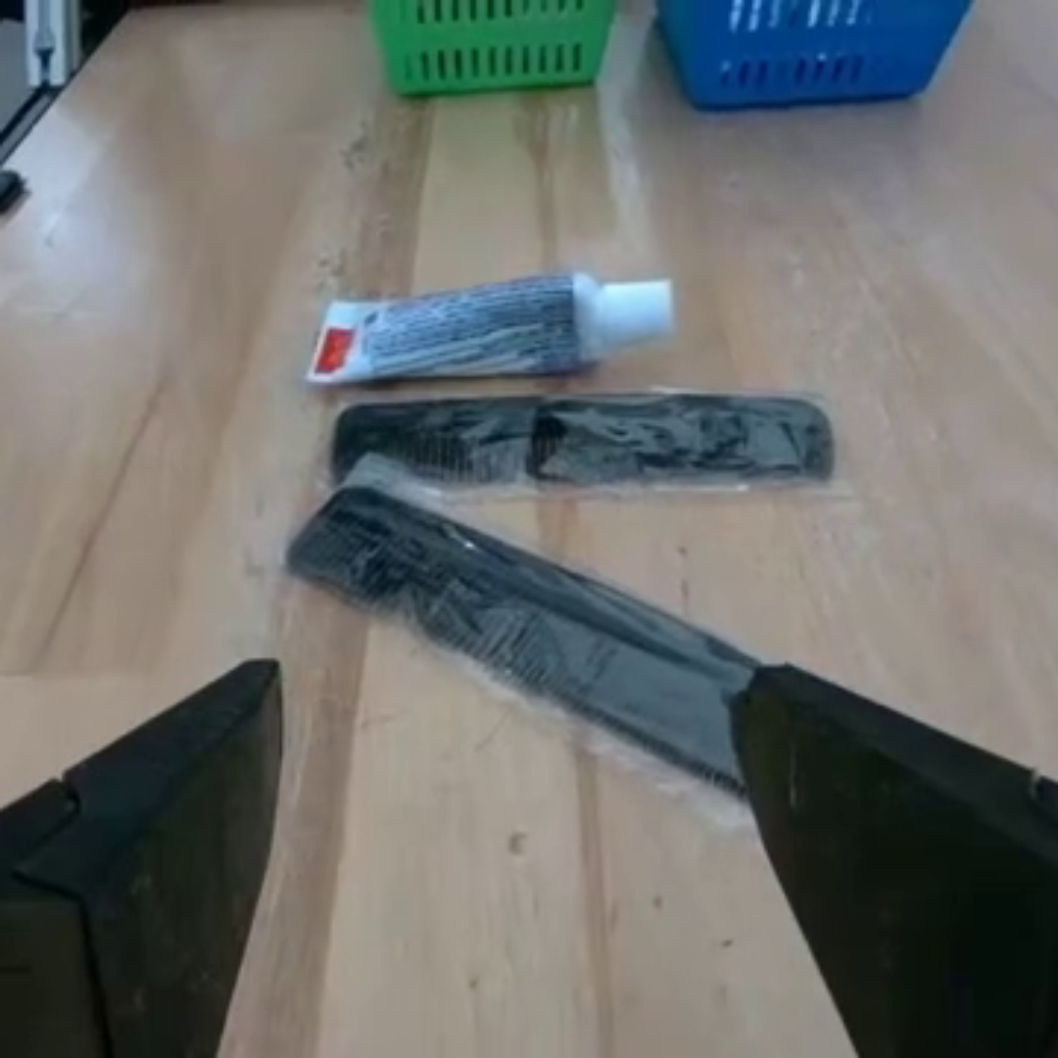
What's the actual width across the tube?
2.4 cm
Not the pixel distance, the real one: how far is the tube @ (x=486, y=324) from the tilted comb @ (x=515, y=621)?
8.8 cm
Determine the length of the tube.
10.1 cm
